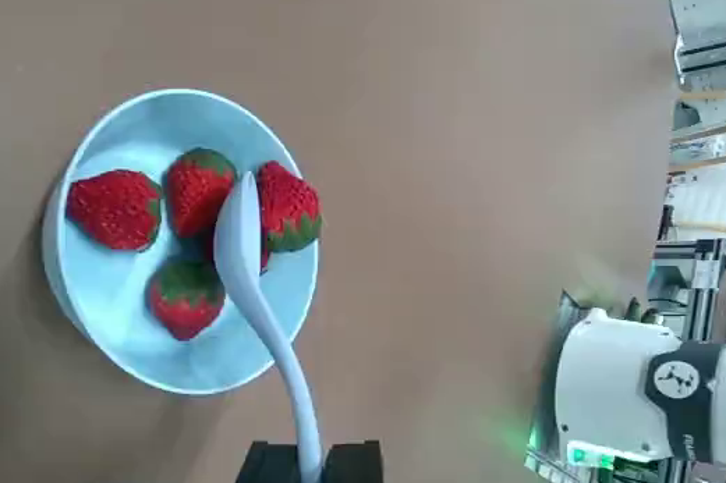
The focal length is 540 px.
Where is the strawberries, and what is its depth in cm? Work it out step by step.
Position in the image: (117, 209)
Opposite edges: (110, 248), (115, 171)
Size in pixels = √((115 - 110)² + (248 - 171)²) = 77 px
Real size ≈ 3.0 cm
Depth = focal length · real size / size in pixels = 540 · 3.0 / 77 = 21.0 cm
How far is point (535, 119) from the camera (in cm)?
52.8
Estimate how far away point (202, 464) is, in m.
0.272
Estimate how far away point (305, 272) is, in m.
0.256
